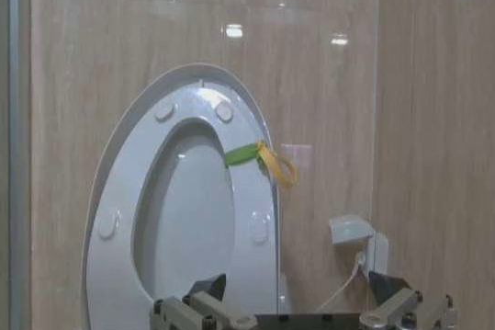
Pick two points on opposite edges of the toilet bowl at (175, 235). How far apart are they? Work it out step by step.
Actual size ≈ 37.8 cm
Opposite edges: (86, 236), (278, 234)
Apparent size = √((278 − 86)² + (236 − 234)²) = 192 px
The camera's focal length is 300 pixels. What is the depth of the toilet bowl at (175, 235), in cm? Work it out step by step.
Distance = focal length × actual size ÷ apparent size = 300 × 37.8 ÷ 192 = 59.1 cm
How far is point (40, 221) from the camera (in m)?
0.876
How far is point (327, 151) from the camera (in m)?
0.907
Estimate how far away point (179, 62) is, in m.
0.900
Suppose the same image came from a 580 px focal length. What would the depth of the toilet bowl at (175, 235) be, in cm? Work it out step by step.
Distance = focal length × actual size ÷ apparent size = 580 × 37.8 ÷ 192 = 114.2 cm
